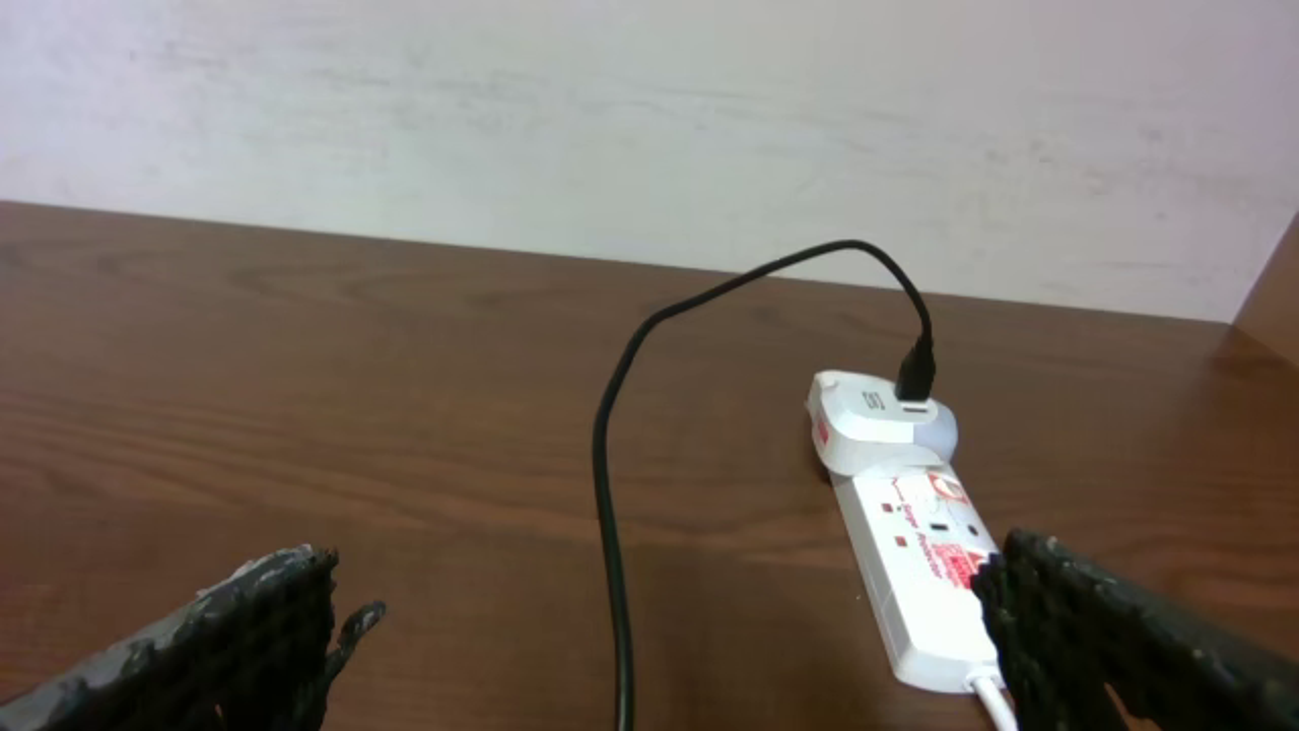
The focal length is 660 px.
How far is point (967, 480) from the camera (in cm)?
38.6
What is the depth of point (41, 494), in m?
0.318
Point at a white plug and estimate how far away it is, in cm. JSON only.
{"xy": [881, 437], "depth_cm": 33.9}
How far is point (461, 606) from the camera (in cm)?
28.4
